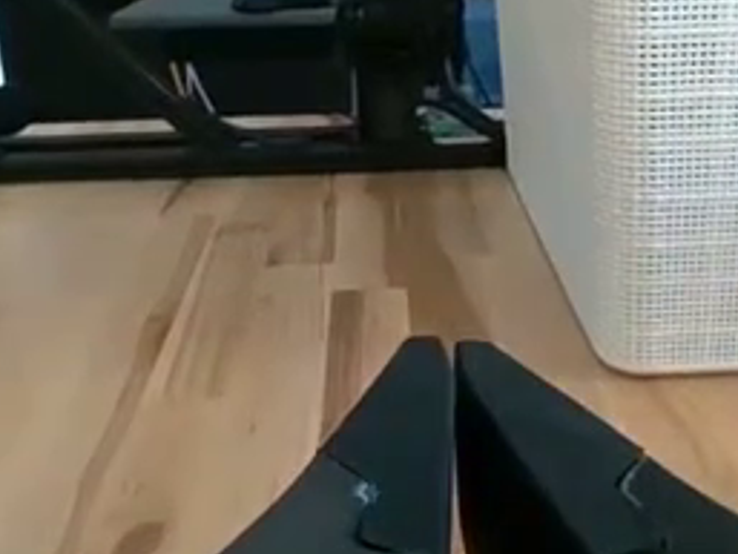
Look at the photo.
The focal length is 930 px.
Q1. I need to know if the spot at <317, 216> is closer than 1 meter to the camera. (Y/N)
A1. Y

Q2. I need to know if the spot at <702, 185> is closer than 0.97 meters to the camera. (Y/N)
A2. Y

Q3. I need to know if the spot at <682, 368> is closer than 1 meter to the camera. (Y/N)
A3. Y

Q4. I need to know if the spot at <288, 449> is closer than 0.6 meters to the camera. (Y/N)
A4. Y

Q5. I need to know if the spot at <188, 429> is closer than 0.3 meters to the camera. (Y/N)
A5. N

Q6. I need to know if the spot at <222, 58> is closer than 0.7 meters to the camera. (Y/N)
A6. N

